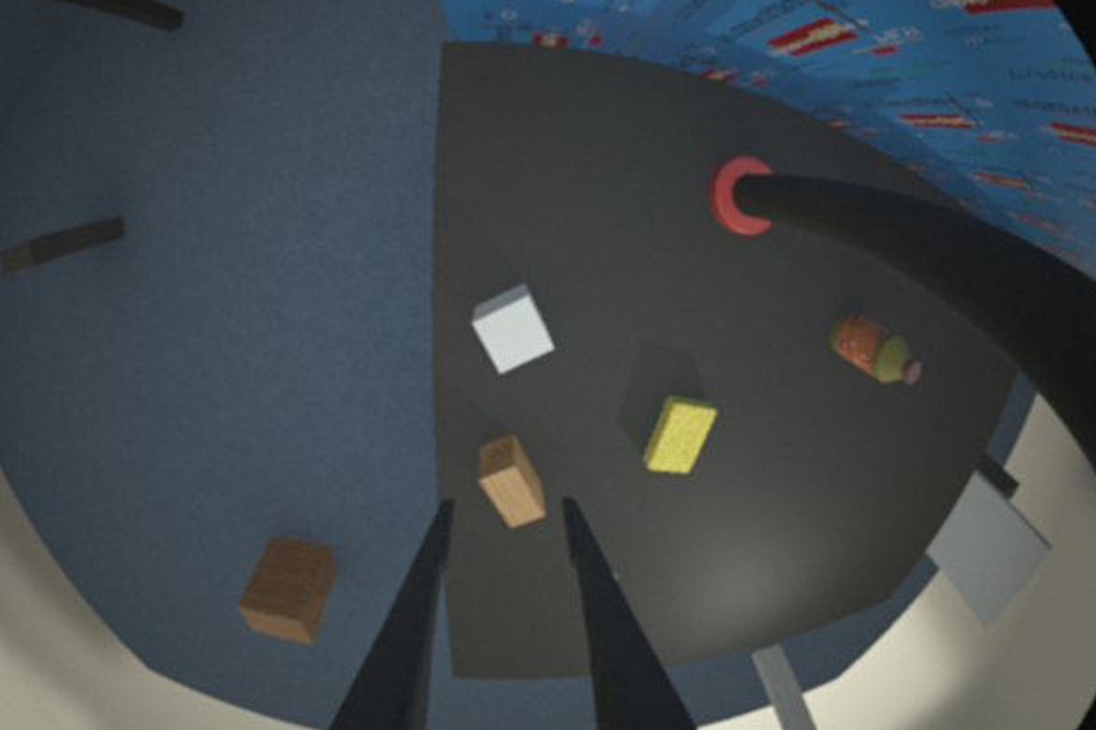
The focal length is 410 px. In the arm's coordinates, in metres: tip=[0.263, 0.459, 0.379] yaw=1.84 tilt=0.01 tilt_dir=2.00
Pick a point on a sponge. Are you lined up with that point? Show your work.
Sponge: at (678, 434)
Where the gripper would land: (501, 281)
Offset right in the picture ~ 0.219 m
Offset up in the picture ~ -0.183 m
Picture right, in the arm's axes = (cos(yaw), sin(yaw)) = (cos(1.84), sin(1.84)) = (-0.266, 0.964)
Picture up, in the arm's axes = (-sin(yaw), cos(yaw)) = (-0.964, -0.266)
Move = offset right * picture right + offset up * picture up = 0.219 * (-0.266, 0.964) + (-0.183) * (-0.964, -0.266) = (0.118, 0.260) m
New position = tip + move = (0.263, 0.459) + (0.118, 0.260) = (0.381, 0.719) m
Distance to move = sqrt(0.118**2 + 0.260**2) = 0.286 m
Lined up (within 0.02 m)? 0.286 >= 0.02, so no
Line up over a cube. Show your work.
Cube: at (512, 329)
Where the gripper would land: (501, 281)
Offset right in the picture ~ 0.010 m
Offset up in the picture ~ -0.036 m
Picture right, in the arm's axes = (cos(yaw), sin(yaw)) = (cos(1.84), sin(1.84)) = (-0.266, 0.964)
Picture up, in the arm's axes = (-sin(yaw), cos(yaw)) = (-0.964, -0.266)
Move = offset right * picture right + offset up * picture up = 0.010 * (-0.266, 0.964) + (-0.036) * (-0.964, -0.266) = (0.032, 0.019) m
New position = tip + move = (0.263, 0.459) + (0.032, 0.019) = (0.295, 0.478) m
Distance to move = sqrt(0.032**2 + 0.019**2) = 0.037 m
Lined up before the move (within 0.02 m)? 0.037 >= 0.02, so no
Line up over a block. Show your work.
Block: at (510, 480)
Where the gripper would land: (501, 281)
Offset right in the picture ~ 0.006 m
Offset up in the picture ~ -0.213 m
Picture right, in the arm's axes = (cos(yaw), sin(yaw)) = (cos(1.84), sin(1.84)) = (-0.266, 0.964)
Picture up, in the arm's axes = (-sin(yaw), cos(yaw)) = (-0.964, -0.266)
Move = offset right * picture right + offset up * picture up = 0.006 * (-0.266, 0.964) + (-0.213) * (-0.964, -0.266) = (0.204, 0.062) m
New position = tip + move = (0.263, 0.459) + (0.204, 0.062) = (0.467, 0.521) m
Distance to move = sqrt(0.204**2 + 0.062**2) = 0.213 m
Lined up before the move (within 0.02 m)? 0.213 >= 0.02, so no
